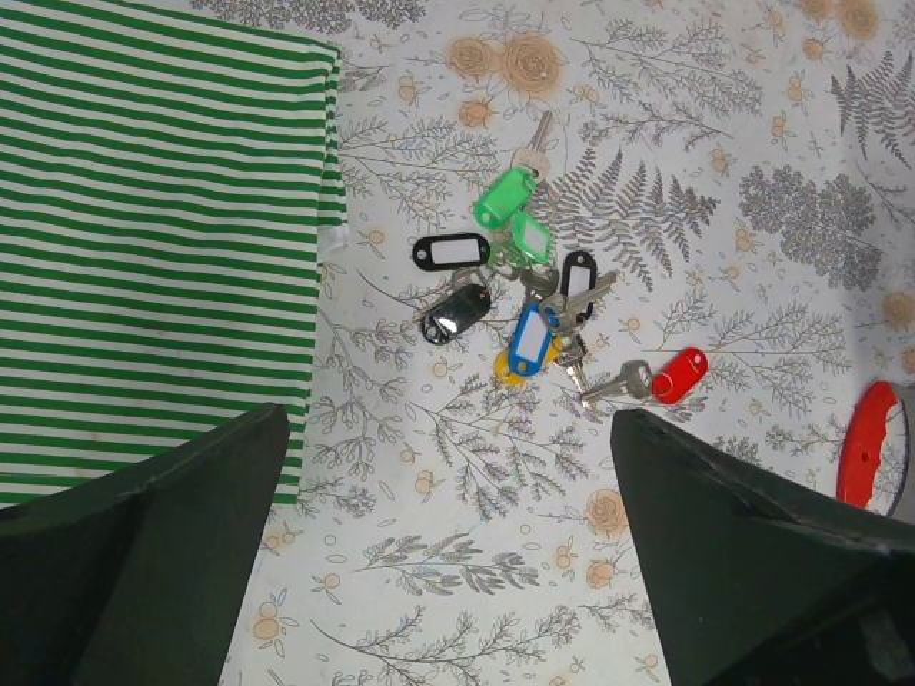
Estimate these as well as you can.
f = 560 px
**Answer right or left: where is the red-tagged key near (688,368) relative to the striped cloth near (173,185) in the photo?**
right

**In the image, should the striped cloth near (173,185) move up or down to reach the red-tagged key?**
down

